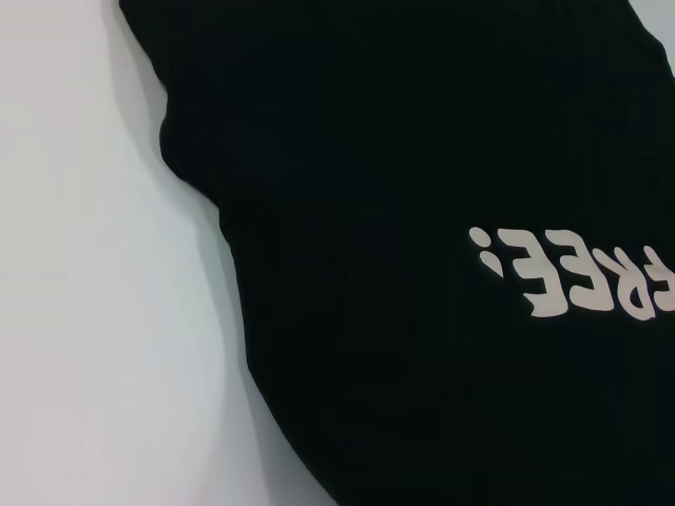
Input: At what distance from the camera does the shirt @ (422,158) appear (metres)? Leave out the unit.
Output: 0.355
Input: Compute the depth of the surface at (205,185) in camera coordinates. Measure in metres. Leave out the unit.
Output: 0.273
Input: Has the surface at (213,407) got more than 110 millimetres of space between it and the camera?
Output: yep
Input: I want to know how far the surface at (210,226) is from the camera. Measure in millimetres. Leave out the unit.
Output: 270
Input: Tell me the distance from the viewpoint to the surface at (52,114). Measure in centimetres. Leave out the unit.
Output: 26.1
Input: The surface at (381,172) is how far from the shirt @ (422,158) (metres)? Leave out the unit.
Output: 0.038
